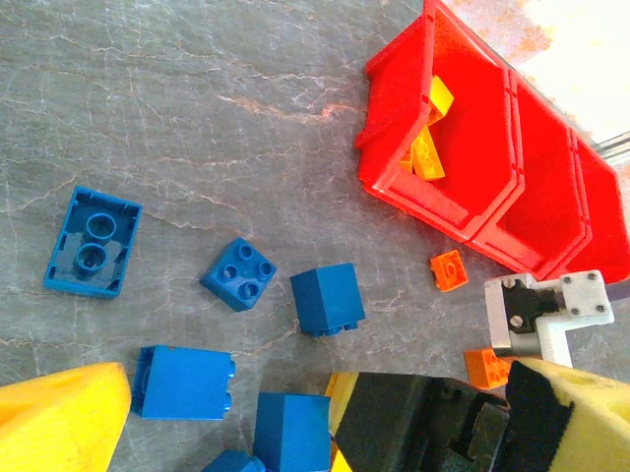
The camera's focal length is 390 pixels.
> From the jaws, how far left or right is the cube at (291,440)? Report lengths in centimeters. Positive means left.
1.2
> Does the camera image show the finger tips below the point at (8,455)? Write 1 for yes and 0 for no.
0
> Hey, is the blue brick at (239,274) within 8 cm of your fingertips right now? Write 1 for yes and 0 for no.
0
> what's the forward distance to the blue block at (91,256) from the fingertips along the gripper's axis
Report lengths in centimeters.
9.7
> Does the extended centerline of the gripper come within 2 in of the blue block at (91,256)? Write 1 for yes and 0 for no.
0
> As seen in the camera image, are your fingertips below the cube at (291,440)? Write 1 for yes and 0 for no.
0
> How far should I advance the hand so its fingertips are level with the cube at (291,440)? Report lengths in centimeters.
6.8
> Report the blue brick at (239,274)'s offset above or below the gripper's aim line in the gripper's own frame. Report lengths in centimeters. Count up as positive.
-4.6
